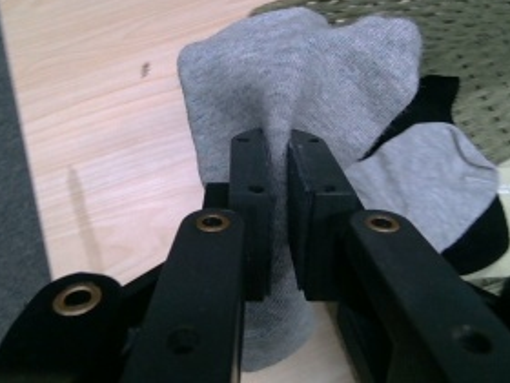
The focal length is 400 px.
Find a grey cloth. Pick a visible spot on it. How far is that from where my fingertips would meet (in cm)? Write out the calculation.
Where the fingertips would meet: pixel (283, 186), depth ≈ 11.2 cm
Grey cloth: pixel (425, 179), depth ≈ 25.9 cm
Forward = object depth - fingertip depth = 25.9 - 11.2 = 14.7 cm
Right of the fingertips ≈ 10.7 cm
Down from the fingertips ≈ 0.4 cm
Distance = sqrt(forward^2 + right^2 + down^2) = sqrt(14.7^2 + 10.7^2 + 0.4^2) = 18.2 cm
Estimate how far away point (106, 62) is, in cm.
34.3
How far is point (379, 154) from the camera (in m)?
0.264
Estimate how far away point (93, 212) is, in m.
0.299
